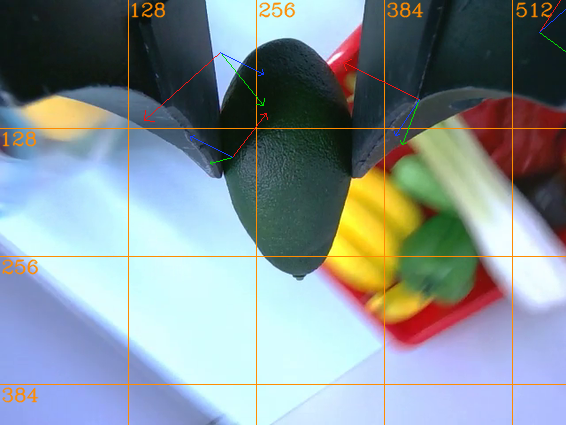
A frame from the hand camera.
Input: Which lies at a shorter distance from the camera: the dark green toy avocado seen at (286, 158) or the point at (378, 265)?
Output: dark green toy avocado seen at (286, 158)
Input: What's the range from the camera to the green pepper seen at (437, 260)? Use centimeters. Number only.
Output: 32.8
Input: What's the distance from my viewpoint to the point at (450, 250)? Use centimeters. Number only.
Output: 33.0
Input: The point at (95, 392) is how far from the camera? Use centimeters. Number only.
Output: 58.2
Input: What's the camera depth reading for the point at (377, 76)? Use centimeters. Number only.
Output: 9.0
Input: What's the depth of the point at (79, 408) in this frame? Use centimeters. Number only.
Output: 55.2
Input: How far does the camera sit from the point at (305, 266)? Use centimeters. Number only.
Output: 15.5
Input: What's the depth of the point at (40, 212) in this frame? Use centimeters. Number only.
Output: 53.3
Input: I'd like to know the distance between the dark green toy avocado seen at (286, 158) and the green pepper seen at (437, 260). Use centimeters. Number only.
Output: 26.3
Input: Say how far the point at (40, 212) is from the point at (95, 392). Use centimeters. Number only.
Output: 31.7
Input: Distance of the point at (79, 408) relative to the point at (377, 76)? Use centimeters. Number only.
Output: 67.9
